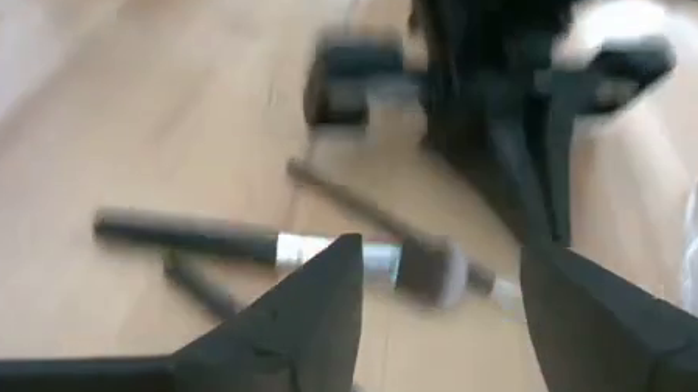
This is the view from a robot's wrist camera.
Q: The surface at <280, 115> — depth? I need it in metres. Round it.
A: 0.26 metres
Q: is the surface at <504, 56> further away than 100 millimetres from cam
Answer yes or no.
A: yes
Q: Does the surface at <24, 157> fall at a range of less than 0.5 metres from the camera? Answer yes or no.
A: yes
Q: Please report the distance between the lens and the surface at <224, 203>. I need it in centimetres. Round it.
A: 21 centimetres
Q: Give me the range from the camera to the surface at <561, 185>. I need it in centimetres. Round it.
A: 21 centimetres
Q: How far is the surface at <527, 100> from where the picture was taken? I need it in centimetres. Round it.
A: 22 centimetres
